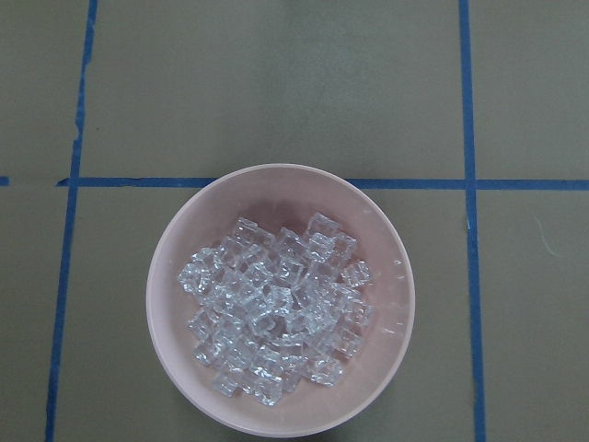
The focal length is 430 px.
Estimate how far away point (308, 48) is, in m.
0.45
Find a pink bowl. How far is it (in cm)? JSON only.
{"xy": [277, 195], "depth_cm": 37.4}
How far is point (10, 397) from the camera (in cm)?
41.8
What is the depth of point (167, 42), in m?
0.46
